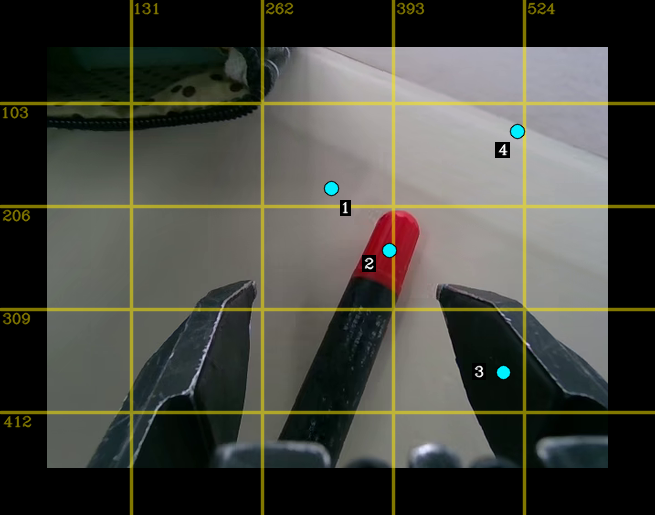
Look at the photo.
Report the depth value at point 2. 13.2 centimetres.
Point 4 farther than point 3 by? 10.4 centimetres.
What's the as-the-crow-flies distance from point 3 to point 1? 10.7 centimetres.
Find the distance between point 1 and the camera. 15.8 centimetres.
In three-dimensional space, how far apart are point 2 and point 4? 10.0 centimetres.
